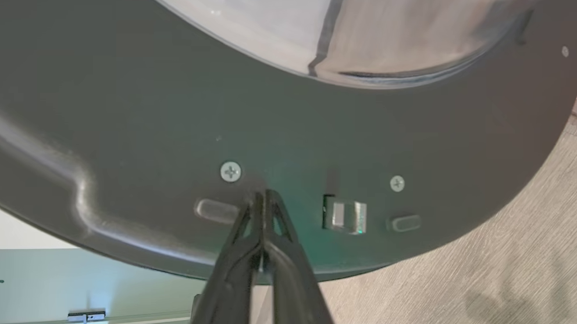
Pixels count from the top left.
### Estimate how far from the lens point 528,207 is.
around 47.8 centimeters

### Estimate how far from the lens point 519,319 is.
around 47.6 centimeters

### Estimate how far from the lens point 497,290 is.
around 50.8 centimeters

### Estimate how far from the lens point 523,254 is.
around 47.9 centimeters

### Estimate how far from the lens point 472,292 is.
around 54.5 centimeters

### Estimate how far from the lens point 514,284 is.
around 48.6 centimeters

